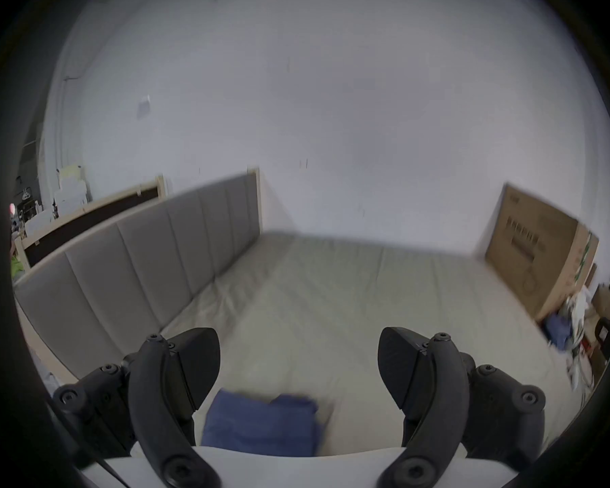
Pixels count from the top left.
the spot at (x=345, y=131) ↔ the spot at (x=395, y=87) distance (cm):
37.0
distance camera to the spot at (x=345, y=131) (cm):
85.2
the spot at (x=395, y=87) camera depth (cm):
67.7
the spot at (x=244, y=133) camera distance (cm):
95.1
distance between the spot at (x=154, y=142) and the spot at (x=244, y=133) (cm):
85.0
